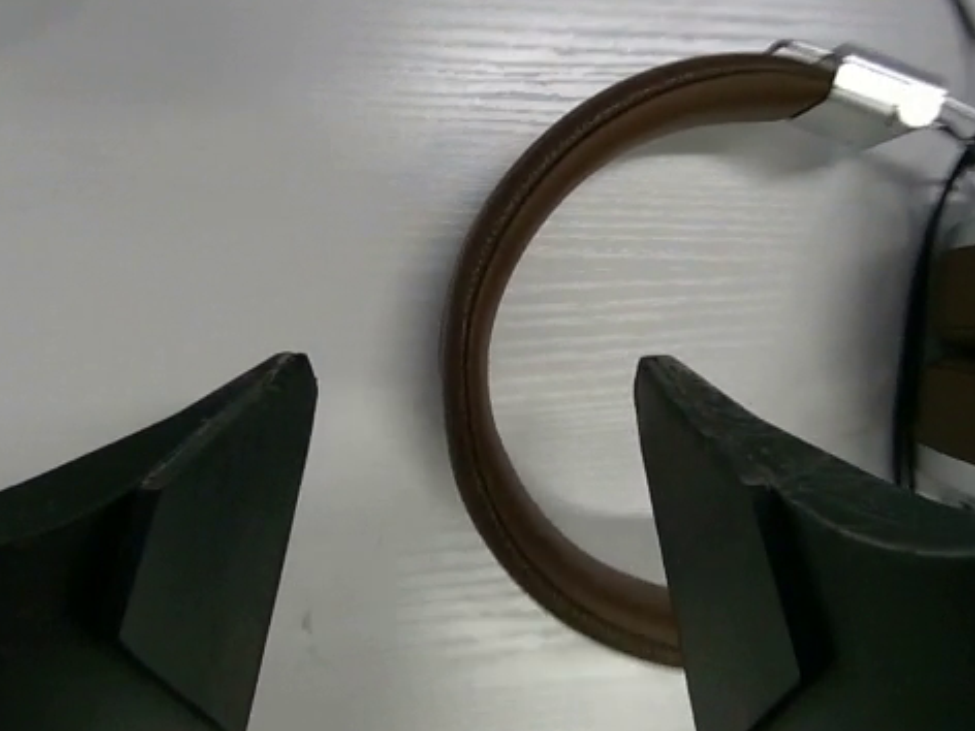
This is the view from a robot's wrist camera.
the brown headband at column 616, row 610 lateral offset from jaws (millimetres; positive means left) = -34
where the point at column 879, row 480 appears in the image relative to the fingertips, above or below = below
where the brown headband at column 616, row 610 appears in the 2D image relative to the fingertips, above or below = below
